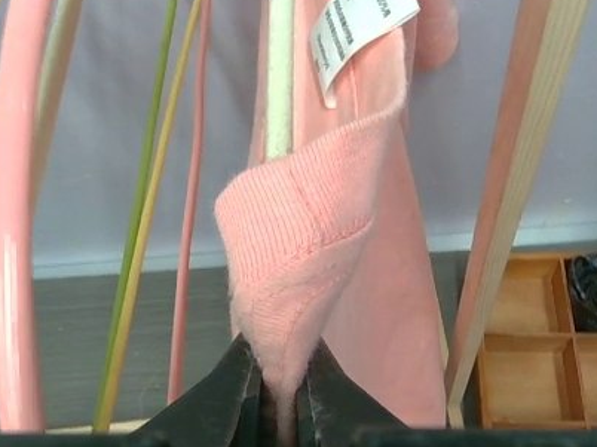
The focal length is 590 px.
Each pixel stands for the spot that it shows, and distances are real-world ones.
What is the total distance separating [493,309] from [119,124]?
41.6 cm

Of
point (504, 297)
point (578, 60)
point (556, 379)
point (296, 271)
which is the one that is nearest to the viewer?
point (296, 271)

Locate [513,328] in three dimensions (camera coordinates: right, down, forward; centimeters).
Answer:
(21.9, 10.8, 59.1)

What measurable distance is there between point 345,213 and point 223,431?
4.9cm

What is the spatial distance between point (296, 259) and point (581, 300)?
0.515 m

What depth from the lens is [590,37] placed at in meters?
0.465

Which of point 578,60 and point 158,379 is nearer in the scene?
point 578,60

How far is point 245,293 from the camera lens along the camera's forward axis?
10.6 cm

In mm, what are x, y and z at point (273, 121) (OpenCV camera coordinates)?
(-5, -22, 131)

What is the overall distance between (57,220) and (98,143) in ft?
0.509

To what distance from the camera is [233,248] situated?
0.110 m

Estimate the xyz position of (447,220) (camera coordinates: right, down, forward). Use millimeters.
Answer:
(169, -3, 666)

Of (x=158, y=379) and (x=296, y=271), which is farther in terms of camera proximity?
(x=158, y=379)

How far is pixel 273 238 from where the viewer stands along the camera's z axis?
0.107 meters

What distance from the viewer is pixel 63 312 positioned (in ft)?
2.315

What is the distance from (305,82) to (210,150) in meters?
0.420

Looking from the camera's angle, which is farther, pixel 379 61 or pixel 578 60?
pixel 578 60

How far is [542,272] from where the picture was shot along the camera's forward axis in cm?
60.5

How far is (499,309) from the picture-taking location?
1.986 ft

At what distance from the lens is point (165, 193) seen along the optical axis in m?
0.632

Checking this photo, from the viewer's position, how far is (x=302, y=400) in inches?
3.75

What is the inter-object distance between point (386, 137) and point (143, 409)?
577mm

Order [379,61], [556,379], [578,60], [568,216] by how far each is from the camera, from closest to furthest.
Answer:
[379,61] < [578,60] < [556,379] < [568,216]
